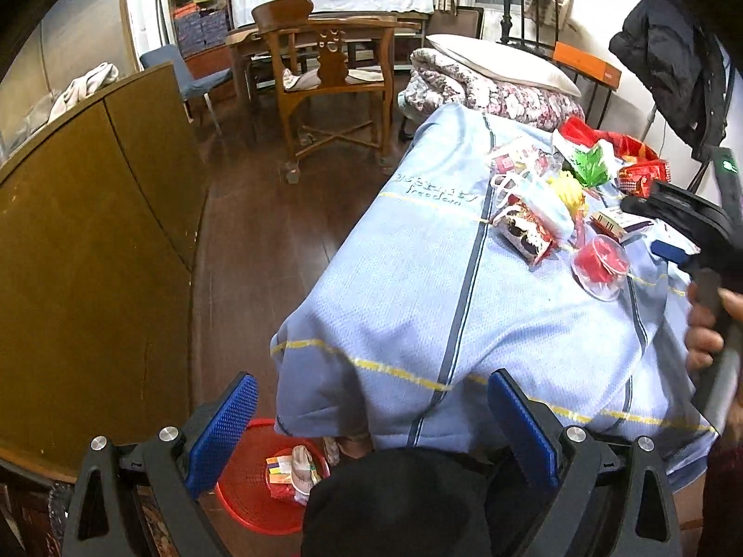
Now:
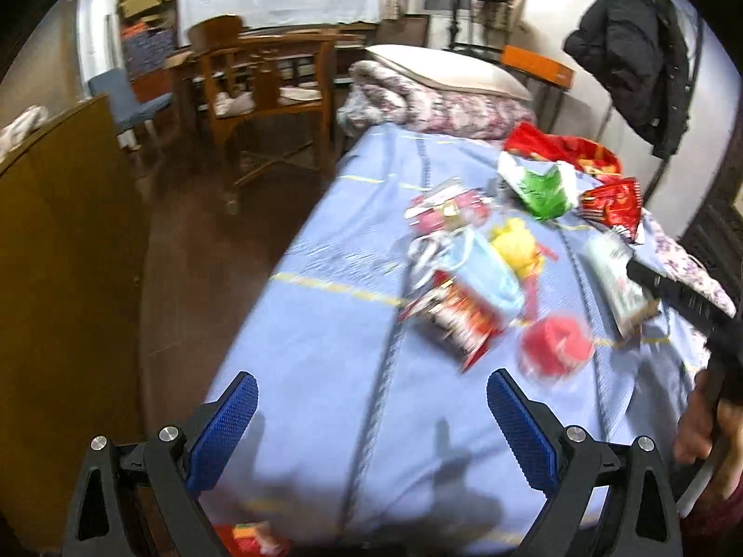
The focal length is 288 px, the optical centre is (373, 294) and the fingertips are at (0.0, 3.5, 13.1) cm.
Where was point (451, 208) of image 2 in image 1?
[520, 157]
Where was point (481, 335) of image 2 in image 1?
[546, 241]
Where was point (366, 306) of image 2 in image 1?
[456, 220]
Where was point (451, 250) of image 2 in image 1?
[521, 184]
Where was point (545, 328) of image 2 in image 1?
[592, 246]
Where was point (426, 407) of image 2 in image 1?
[508, 288]
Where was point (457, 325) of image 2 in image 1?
[529, 229]
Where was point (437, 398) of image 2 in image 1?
[515, 282]
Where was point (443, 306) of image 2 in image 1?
[518, 216]
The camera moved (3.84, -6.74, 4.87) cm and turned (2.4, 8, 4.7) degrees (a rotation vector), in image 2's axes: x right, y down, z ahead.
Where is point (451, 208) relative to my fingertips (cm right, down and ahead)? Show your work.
In image 1: (520, 157)
Lens distortion: too large to triangulate
Depth by eye ≈ 19.6 cm
Right of the camera ≈ 5.6 cm
Down from the camera ≈ -6.2 cm
Offset = (right, down, depth) - fingertips = (5.6, -6.2, 19.6) - (0.0, 3.5, 13.1) = (5.6, -9.7, 6.5) cm
Between the fingers? no
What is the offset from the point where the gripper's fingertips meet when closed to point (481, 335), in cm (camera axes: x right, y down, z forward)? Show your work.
In image 1: (546, 241)
Lens distortion: too large to triangulate
Depth by eye ≈ 16.2 cm
Right of the camera ≈ 6.5 cm
Down from the camera ≈ 2.5 cm
Offset = (right, down, depth) - fingertips = (6.5, 2.5, 16.2) - (0.0, 3.5, 13.1) = (6.5, -1.0, 3.1) cm
Between the fingers? no
